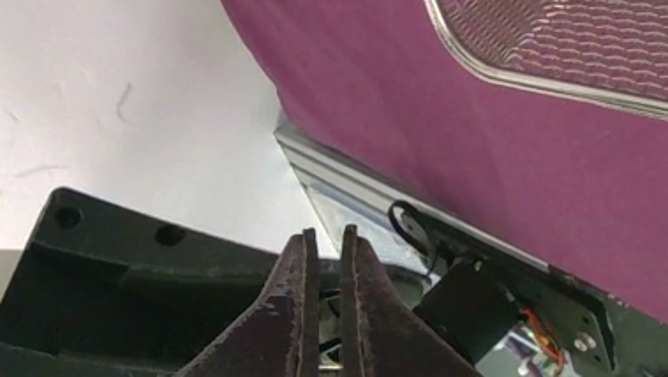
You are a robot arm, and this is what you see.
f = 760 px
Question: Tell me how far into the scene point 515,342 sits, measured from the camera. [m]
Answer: 0.625 m or so.

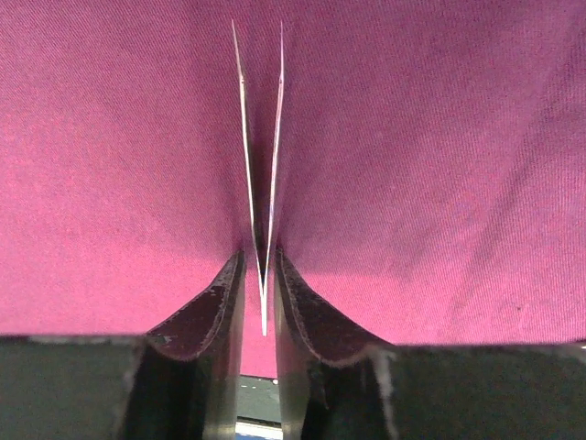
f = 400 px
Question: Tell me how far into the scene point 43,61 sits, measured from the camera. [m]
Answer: 0.113 m or so.

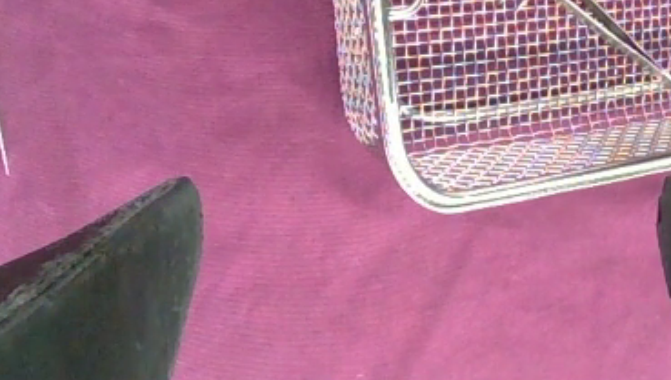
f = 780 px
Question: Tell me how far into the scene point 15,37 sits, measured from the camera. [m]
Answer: 0.271 m or so.

